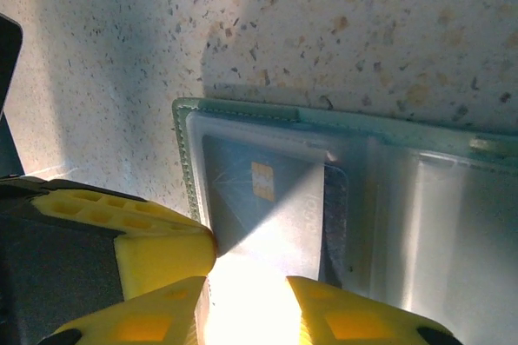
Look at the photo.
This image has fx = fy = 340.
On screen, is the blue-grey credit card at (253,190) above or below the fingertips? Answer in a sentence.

In the picture, the blue-grey credit card at (253,190) is above the fingertips.

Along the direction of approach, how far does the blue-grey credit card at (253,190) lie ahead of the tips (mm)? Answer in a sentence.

Measured along the approach axis, the fingertips are short of the blue-grey credit card at (253,190) by 21 millimeters.

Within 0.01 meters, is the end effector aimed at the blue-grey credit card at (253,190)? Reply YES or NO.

NO.

